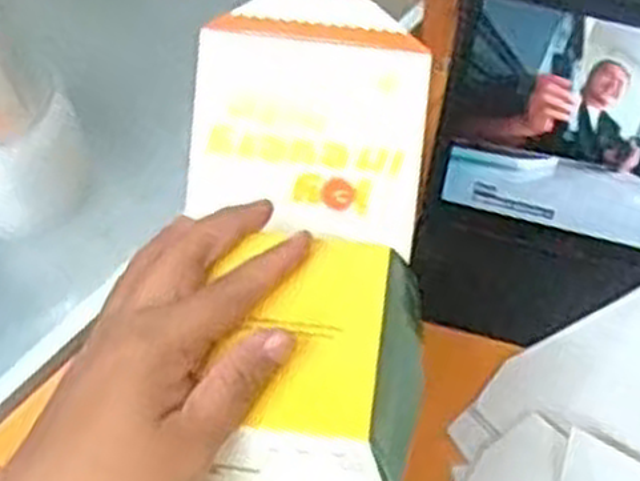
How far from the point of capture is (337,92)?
1.625 feet

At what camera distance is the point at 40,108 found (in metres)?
0.653

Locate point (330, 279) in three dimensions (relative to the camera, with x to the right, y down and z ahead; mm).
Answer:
(6, 16, 451)

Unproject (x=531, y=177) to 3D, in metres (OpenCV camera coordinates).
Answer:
(0.131, -0.039, 0.634)

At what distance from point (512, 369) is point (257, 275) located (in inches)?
9.10

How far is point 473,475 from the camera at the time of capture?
22.78 inches

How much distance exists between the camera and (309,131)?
49.9 cm

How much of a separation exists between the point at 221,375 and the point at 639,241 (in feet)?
1.080

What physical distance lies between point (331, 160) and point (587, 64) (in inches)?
7.38

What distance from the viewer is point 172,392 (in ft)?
1.325

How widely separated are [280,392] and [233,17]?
0.180 metres

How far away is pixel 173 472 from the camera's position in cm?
40.2

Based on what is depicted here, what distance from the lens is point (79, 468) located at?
0.399 m

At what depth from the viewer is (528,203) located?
2.108 feet

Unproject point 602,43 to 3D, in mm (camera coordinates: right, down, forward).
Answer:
(162, -113, 586)

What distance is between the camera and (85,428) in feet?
1.320
